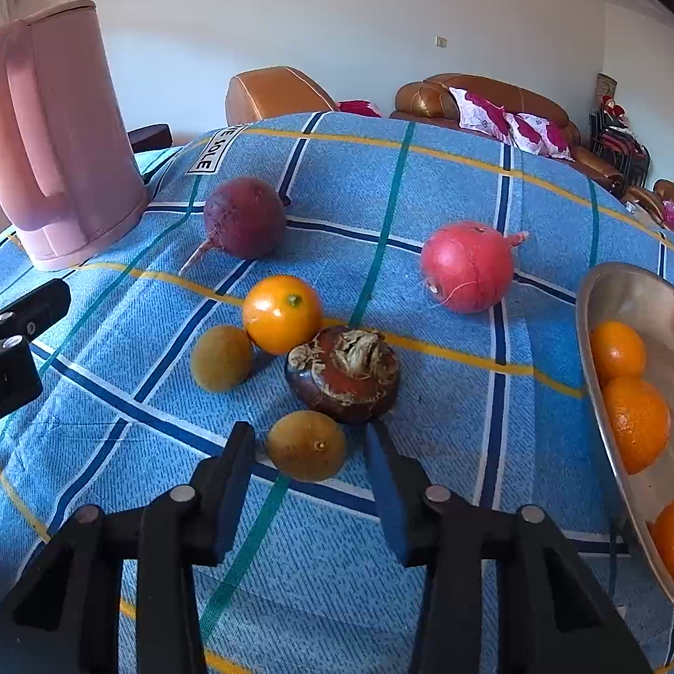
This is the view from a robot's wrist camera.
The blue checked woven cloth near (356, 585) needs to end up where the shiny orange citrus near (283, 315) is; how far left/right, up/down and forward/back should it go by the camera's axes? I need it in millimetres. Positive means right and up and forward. (-26, 93, 41)
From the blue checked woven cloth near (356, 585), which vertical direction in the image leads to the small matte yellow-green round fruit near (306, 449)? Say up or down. up
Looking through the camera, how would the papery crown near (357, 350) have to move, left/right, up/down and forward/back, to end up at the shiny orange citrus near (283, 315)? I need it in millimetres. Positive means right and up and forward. (-28, 14, 10)
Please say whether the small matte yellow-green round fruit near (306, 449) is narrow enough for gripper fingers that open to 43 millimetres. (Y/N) Y.
